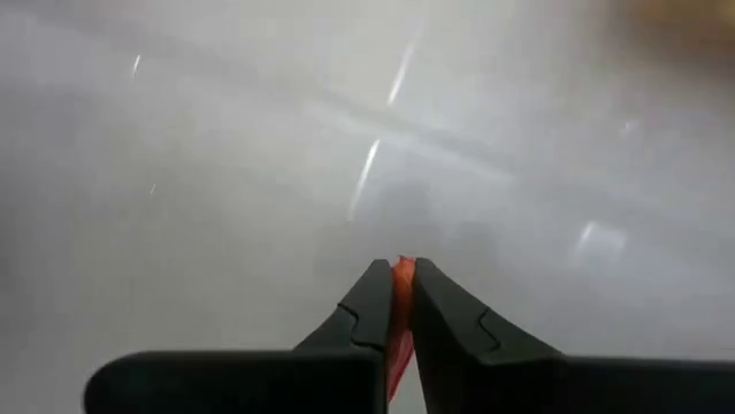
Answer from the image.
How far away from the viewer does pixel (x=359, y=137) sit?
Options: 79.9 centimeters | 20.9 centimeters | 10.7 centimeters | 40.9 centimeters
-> 20.9 centimeters
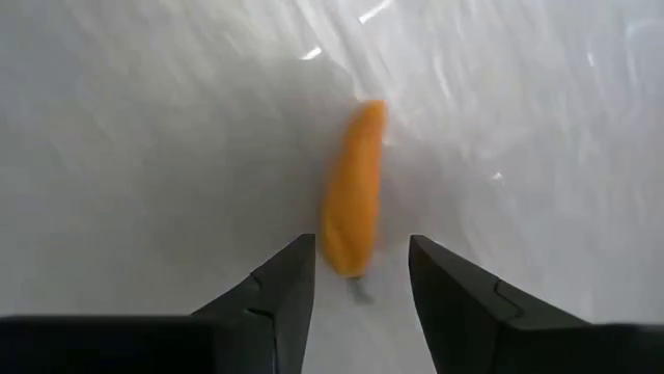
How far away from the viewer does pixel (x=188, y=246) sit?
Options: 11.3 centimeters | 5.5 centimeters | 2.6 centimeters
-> 11.3 centimeters
